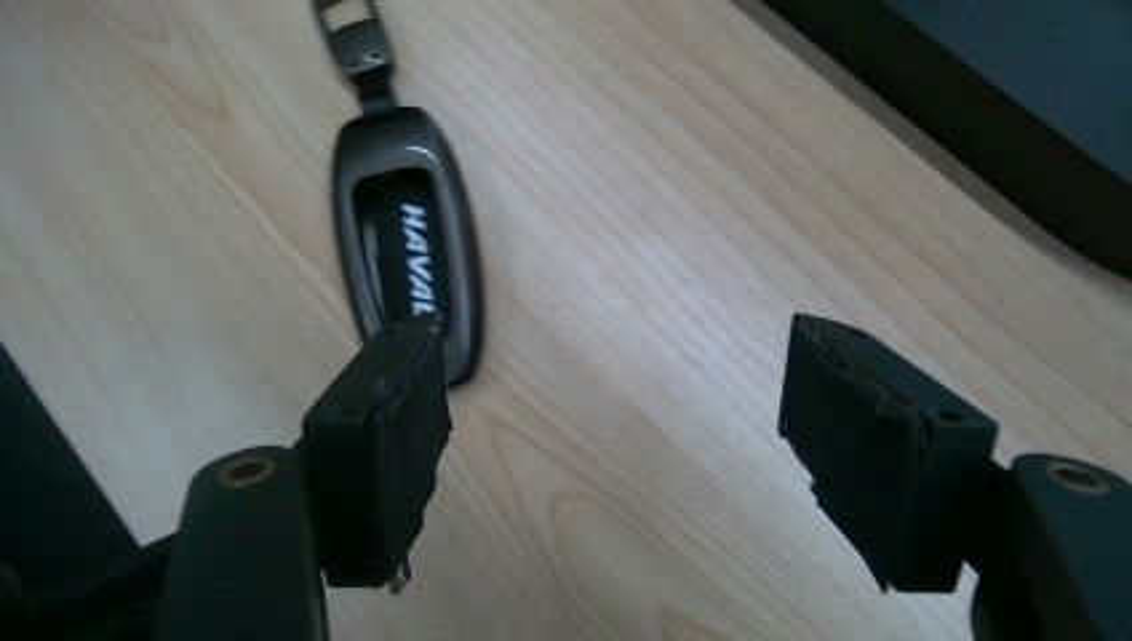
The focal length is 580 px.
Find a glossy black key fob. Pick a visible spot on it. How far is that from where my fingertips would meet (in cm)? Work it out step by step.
Where the fingertips would meet: at (611, 353), depth: about 11.2 cm
Glossy black key fob: at (401, 212), depth: about 17.2 cm
Ahead = object depth - fingertip depth = 17.2 - 11.2 = 6.0 cm
Right of the fingertips: about -5.7 cm
Down from the fingertips: about -3.8 cm
Straight-line distance = sqrt(ahead^2 + right^2 + down^2) = sqrt(6.0^2 + (-5.7)^2 + (-3.8)^2) = 9.1 cm
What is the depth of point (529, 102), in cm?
19.8
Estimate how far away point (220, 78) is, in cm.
20.3
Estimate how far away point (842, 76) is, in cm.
19.7
